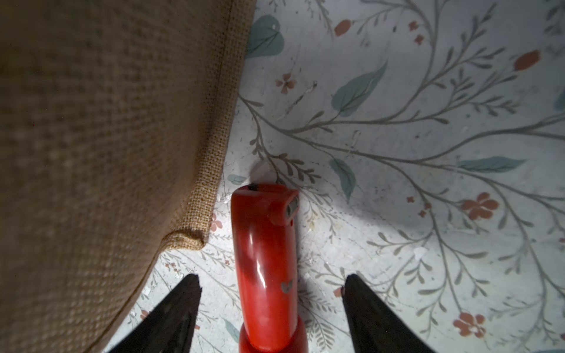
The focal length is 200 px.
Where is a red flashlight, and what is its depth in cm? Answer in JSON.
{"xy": [263, 259], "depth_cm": 10.0}
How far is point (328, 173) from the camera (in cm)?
12.0
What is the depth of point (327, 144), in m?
0.12
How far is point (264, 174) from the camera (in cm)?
12.8
